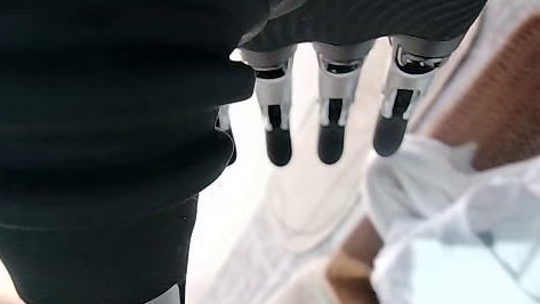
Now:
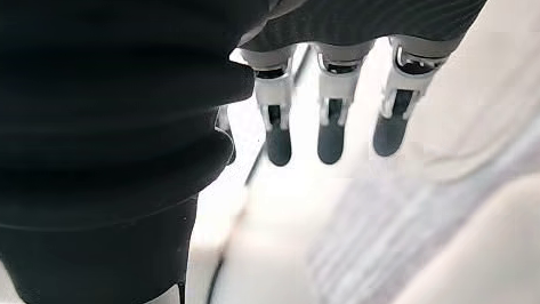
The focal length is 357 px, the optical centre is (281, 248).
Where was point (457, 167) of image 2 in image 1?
[307, 242]
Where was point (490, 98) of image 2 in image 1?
[329, 187]
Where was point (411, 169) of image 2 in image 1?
[276, 241]
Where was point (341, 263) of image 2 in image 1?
out of view
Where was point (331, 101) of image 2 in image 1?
on the gripper
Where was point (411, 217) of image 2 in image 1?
[274, 285]
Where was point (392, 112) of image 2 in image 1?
on the gripper
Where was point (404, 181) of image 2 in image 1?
[270, 251]
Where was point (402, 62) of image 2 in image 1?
on the gripper
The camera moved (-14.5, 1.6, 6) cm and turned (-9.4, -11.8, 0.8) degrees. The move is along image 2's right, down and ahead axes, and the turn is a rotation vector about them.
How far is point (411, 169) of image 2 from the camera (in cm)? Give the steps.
In image 1: (276, 241)
Lens distortion: small
Corrected for the turn = (276, 241) rotated by (9.4, 11.8, -0.8) degrees = (351, 180)
Disparity in x = 351 - 411 = -60 px
Pixels from centre = 351 - 281 = 70 px
Depth = (focal length * move right - pixels from centre * move ahead) / disparity = (357 * (-14.5) - 70 * 6) / (-60) = (-5176.5 - 420) / (-60) = -5596.5 / (-60) = 93.3 cm
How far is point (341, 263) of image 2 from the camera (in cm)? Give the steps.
In image 1: out of view, so can't triangulate
Depth by eye: about 114.1 cm
